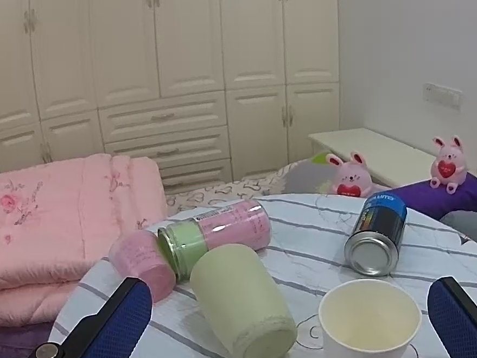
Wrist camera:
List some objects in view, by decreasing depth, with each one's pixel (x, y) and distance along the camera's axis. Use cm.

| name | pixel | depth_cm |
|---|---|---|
| pink rabbit toy | [449, 168] | 90.8 |
| pink rabbit toy | [352, 177] | 79.5 |
| black blue can | [372, 249] | 36.5 |
| pink cup | [136, 253] | 34.0 |

